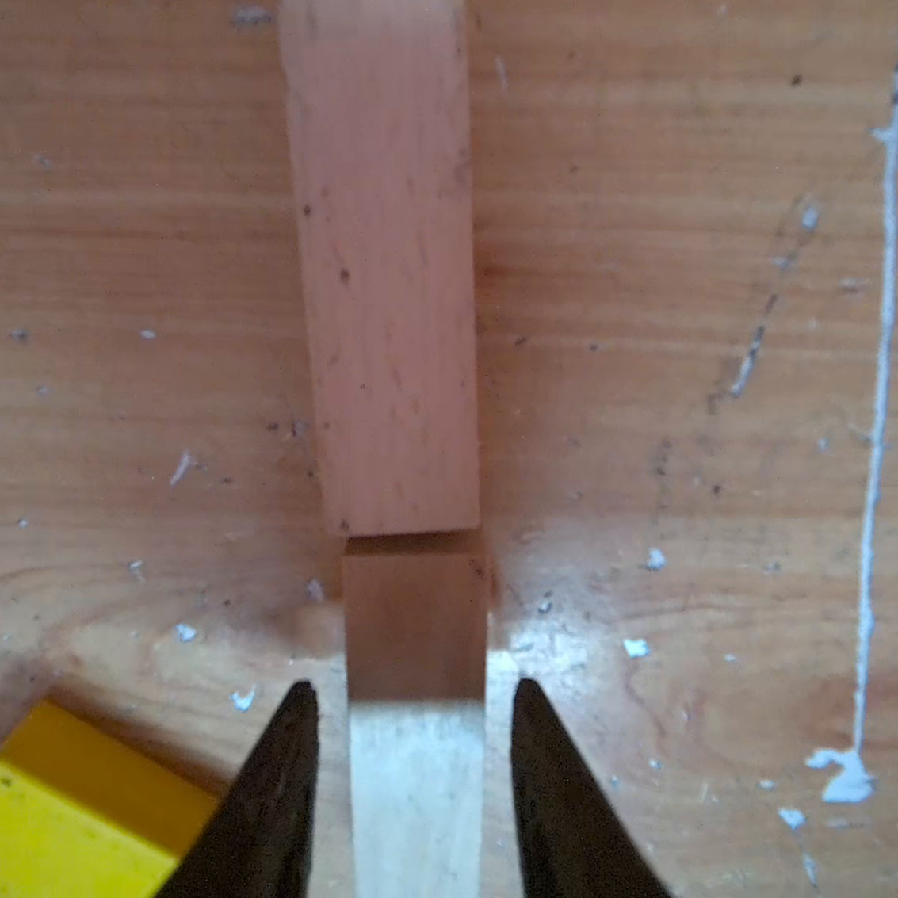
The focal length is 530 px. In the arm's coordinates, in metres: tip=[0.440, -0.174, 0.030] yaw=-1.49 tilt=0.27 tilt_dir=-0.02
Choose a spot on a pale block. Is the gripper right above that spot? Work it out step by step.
Pale block: at (413, 630)
Spot straight below the gripper: (414, 707)
Error right in the image ~ 0.000 m
Error up in the image ~ 0.021 m
Image right, in the arm's axes = (cos(yaw), sin(yaw)) = (cos(-1.49), sin(-1.49)) = (0.081, -0.997)
Image up, in the arm's axes = (-sin(yaw), cos(yaw)) = (0.997, 0.081)
Move = error right * image right + error up * image up = 0.000 * (0.081, -0.997) + 0.021 * (0.997, 0.081) = (0.021, 0.002) m
New position = tip + move = (0.440, -0.174) + (0.021, 0.002) = (0.461, -0.172) m
Length of the move = sqrt(0.021**2 + 0.002**2) = 0.021 m
Lined up (within 0.02 m)? 0.021 >= 0.02, so no
